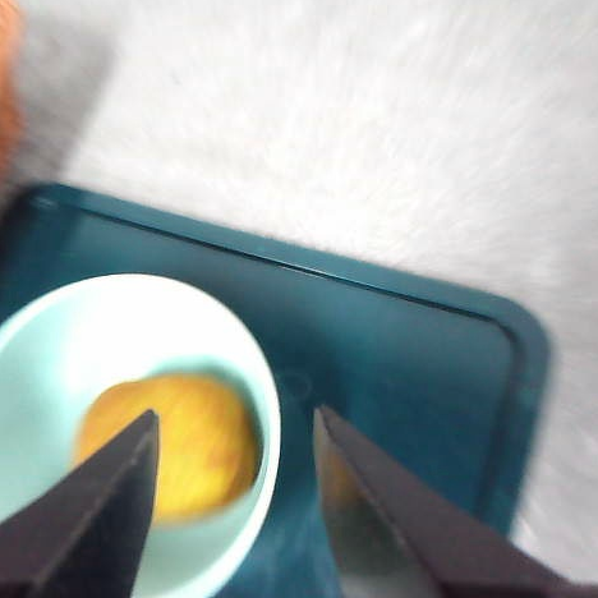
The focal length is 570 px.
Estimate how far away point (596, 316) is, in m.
0.236
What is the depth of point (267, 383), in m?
0.194
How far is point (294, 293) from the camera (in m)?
0.261
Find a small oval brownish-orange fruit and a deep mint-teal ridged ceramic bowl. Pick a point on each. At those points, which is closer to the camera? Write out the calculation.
Small oval brownish-orange fruit: at (178, 447), depth ≈ 20.4 cm
Deep mint-teal ridged ceramic bowl: at (26, 419), depth ≈ 23.3 cm
Comparison: 20.4 < 23.3
Answer: small oval brownish-orange fruit
